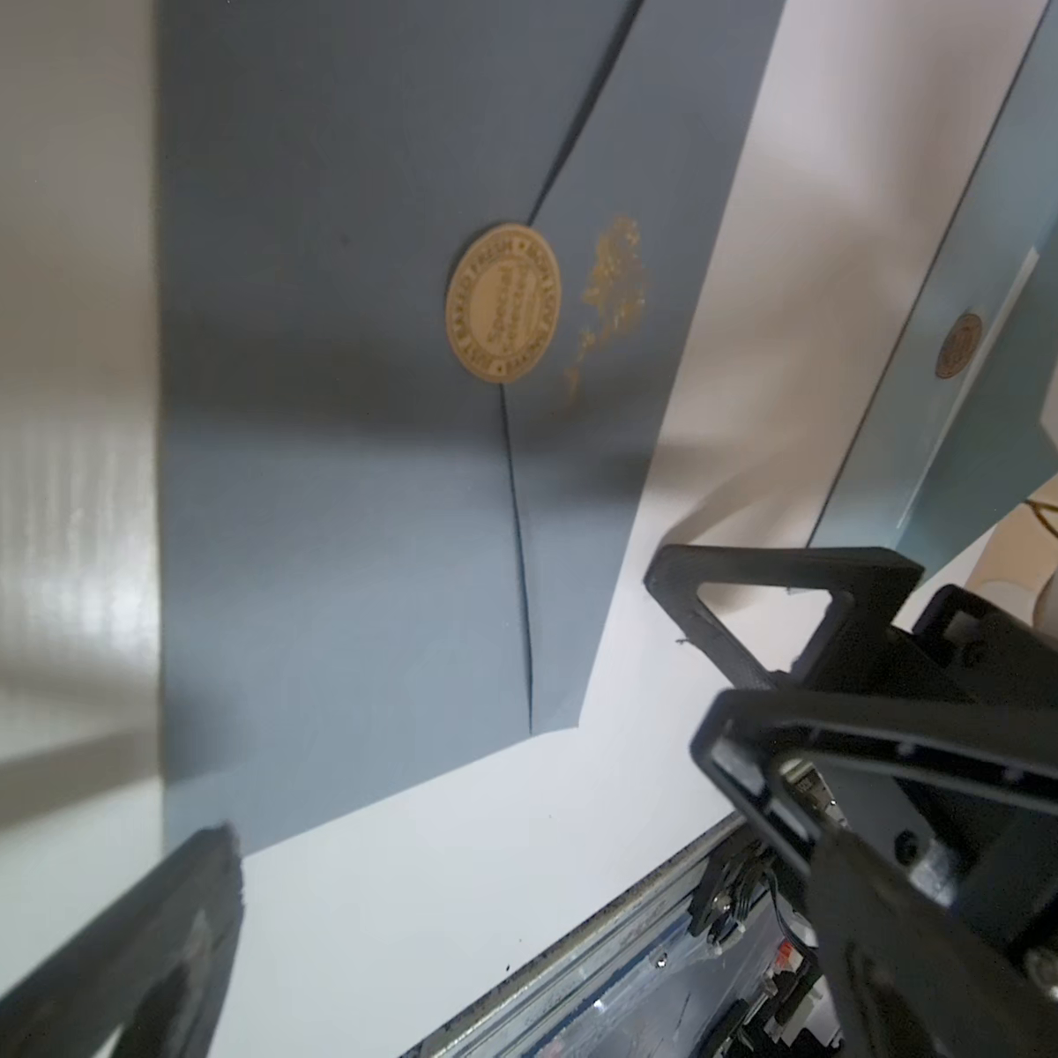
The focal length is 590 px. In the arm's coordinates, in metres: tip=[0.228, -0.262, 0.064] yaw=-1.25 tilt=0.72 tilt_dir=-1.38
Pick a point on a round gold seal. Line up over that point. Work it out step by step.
Round gold seal: pixel (502, 292)
Spot straight below the gripper: (368, 673)
Offset right in the image ≈ 0.037 m
Offset up in the image ≈ 0.071 m
Image right, in the arm's axes = (cos(yaw), sin(yaw)) = (cos(-1.25), sin(-1.25)) = (0.315, -0.949)
Image up, in the arm's axes = (-sin(yaw), cos(yaw)) = (0.949, 0.315)
Move = offset right × image right + offset up × image up = 0.037 × (0.315, -0.949) + 0.071 × (0.949, 0.315) = (0.079, -0.013) m
Goal = tip + move = (0.228, -0.262) + (0.079, -0.013) = (0.307, -0.275) m
Length of the move = √(0.079² + (-0.013)²) = 0.080 m
Lined up to begin with (within 0.02 m)? 0.080 ≥ 0.02, so no
